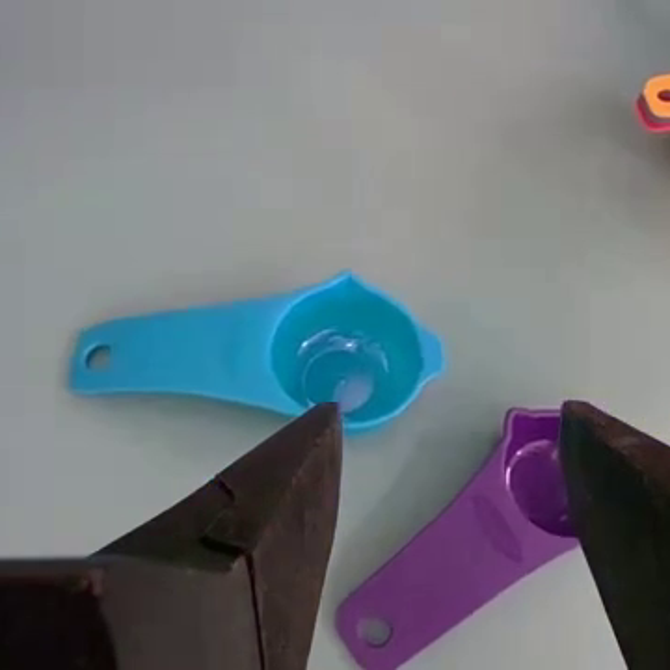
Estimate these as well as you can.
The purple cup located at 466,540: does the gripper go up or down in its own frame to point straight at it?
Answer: Shift down.
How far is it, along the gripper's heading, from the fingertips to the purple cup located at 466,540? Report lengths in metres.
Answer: The purple cup located at 466,540: 0.089 m.
